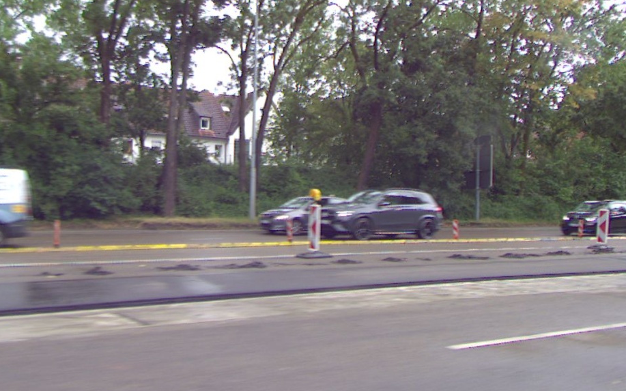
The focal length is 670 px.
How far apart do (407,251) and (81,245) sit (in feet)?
27.0

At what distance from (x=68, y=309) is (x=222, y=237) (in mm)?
10570

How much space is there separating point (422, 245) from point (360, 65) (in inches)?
835

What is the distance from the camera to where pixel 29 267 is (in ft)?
38.5

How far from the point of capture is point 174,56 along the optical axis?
25.1 m

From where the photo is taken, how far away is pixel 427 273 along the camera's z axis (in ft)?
42.1

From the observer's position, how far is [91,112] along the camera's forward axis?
994 inches

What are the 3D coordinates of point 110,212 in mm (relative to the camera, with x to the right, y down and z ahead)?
(-7820, 628, 25208)

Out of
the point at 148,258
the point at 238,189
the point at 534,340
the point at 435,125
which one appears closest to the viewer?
the point at 534,340

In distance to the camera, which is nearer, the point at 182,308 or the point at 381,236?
the point at 182,308

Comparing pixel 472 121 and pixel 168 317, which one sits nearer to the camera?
pixel 168 317

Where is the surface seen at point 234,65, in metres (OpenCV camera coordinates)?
(-4.26, -6.67, 35.70)

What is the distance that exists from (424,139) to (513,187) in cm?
1128

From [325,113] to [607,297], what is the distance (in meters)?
34.5

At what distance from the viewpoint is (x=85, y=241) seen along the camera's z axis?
53.6 feet

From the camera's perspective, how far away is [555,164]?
42.4m

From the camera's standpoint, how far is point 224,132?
70.8 metres

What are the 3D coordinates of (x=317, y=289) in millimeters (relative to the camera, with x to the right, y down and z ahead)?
(50, 1433, 10710)

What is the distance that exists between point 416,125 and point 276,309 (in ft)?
82.5

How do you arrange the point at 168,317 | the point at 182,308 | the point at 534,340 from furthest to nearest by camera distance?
the point at 182,308 > the point at 168,317 > the point at 534,340

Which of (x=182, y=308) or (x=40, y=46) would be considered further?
(x=40, y=46)

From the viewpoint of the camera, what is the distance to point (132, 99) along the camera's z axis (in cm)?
3176

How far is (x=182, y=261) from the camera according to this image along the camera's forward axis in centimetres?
1300
